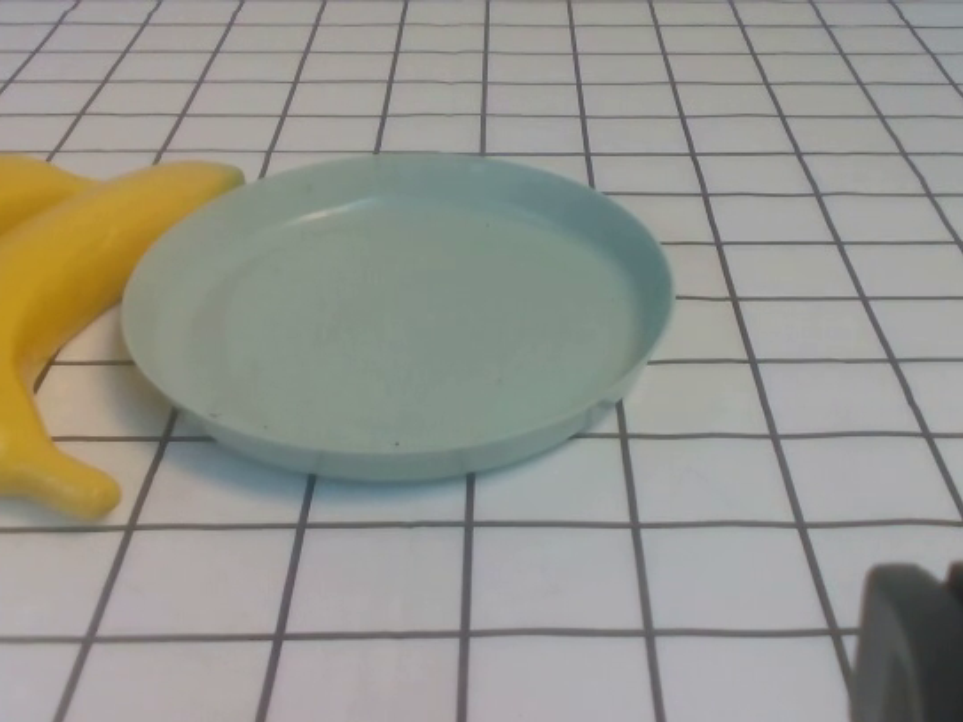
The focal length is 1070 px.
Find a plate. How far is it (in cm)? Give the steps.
Pixel: (382, 318)
Endpoints: (123, 317), (669, 317)
Span in pixels = 669 − 123 = 546 px
True span ≈ 18.4 cm
Distance = focal length × true span ÷ span in pixels = 1070 × 18.4 ÷ 546 = 36.1 cm
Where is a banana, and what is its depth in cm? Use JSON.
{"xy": [57, 270], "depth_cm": 36.5}
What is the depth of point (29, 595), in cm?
29.2
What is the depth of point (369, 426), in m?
0.344
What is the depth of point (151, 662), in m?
0.274
